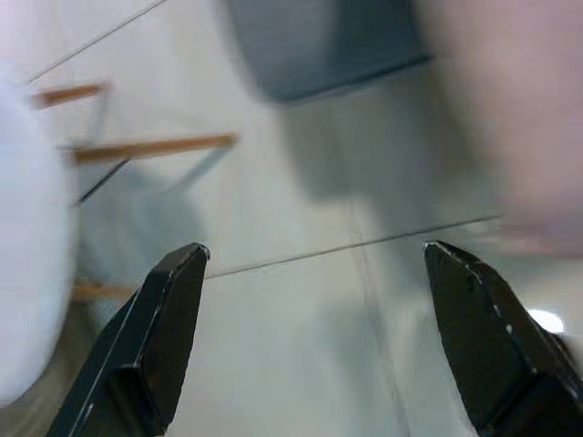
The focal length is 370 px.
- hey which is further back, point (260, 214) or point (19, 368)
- Point (260, 214)
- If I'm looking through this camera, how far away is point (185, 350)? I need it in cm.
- 8.8 cm
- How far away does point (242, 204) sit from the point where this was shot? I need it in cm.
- 79.1 cm
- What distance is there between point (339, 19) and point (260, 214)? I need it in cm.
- 52.8 cm
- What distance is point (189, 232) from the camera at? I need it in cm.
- 83.8 cm
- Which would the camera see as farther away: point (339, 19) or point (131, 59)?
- Point (131, 59)
